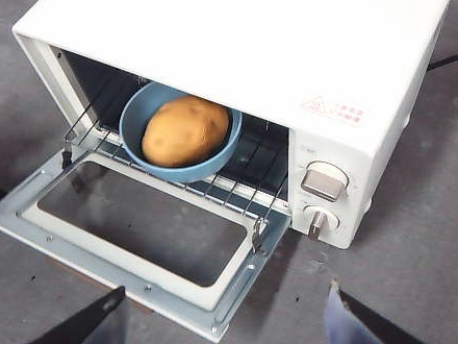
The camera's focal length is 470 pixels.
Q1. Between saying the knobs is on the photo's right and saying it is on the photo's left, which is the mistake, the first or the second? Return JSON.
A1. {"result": "the second"}

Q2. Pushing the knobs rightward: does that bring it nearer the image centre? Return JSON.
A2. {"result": "no"}

